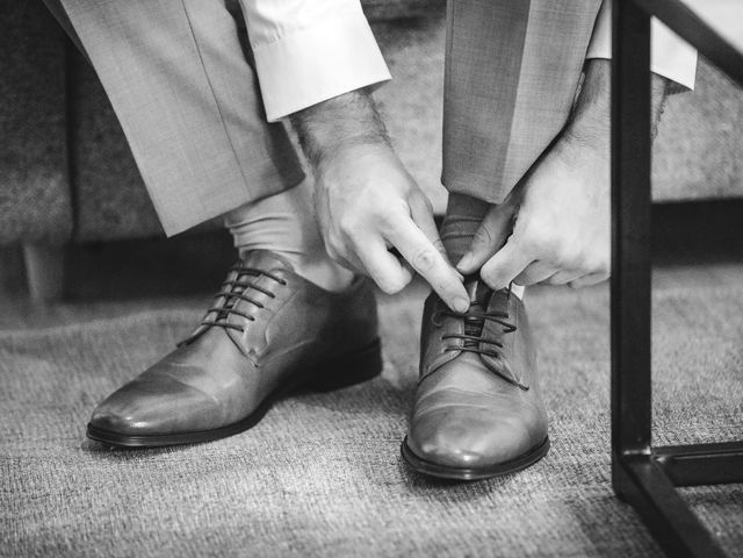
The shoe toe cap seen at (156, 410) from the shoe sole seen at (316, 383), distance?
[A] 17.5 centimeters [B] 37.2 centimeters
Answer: A
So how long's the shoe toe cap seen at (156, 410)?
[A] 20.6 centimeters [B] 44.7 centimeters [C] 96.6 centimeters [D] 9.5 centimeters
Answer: D
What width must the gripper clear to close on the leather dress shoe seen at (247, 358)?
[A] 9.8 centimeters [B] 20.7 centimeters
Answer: A
